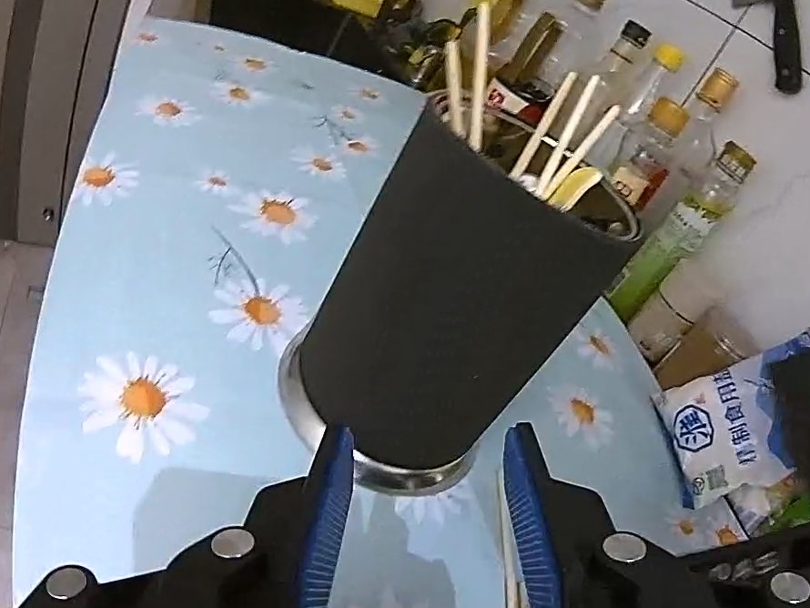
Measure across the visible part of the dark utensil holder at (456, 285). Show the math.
Physical span ≈ 9.7 cm
Edge pixels: (343, 262), (527, 382)
Apparent span = sqrt((527 - 343)^2 + (382 - 262)^2) = 220 px
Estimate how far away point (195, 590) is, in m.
0.065
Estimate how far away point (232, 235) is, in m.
0.355
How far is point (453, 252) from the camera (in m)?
0.202
